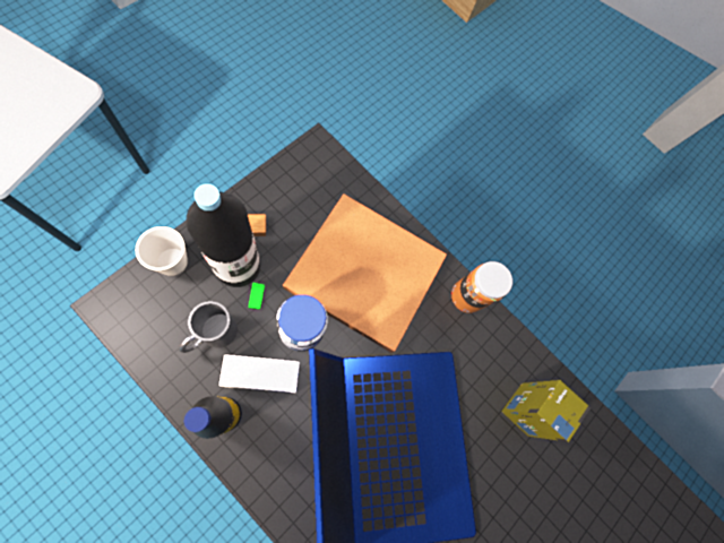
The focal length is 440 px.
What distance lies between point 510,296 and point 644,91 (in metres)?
1.361

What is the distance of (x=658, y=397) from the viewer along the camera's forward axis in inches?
60.22

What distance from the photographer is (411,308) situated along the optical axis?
2.801 feet

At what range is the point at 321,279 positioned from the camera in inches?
33.25

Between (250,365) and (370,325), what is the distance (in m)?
0.232

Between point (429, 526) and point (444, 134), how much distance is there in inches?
63.25

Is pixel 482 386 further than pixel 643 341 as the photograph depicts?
No

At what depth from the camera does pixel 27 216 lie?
50.47 inches

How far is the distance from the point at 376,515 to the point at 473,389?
290mm

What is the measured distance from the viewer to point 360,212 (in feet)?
2.943

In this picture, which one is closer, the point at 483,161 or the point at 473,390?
the point at 473,390

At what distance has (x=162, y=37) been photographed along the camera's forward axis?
1884 millimetres

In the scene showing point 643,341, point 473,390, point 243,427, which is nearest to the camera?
point 243,427

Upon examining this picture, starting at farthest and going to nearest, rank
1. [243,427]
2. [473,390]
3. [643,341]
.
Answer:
[643,341], [473,390], [243,427]

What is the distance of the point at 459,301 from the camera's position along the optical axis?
2.846 feet

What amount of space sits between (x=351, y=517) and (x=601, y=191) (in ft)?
6.019

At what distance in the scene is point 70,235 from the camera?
5.222 ft

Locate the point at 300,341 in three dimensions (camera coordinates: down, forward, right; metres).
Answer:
(0.113, 0.712, -0.101)

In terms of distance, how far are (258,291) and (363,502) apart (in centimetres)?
42.5

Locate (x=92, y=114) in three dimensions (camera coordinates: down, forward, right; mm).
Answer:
(-624, 1738, -1074)

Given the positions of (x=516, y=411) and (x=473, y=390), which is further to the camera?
(x=473, y=390)

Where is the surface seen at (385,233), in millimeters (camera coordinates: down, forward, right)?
(-77, 891, 47)

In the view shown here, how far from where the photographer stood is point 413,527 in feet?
2.495
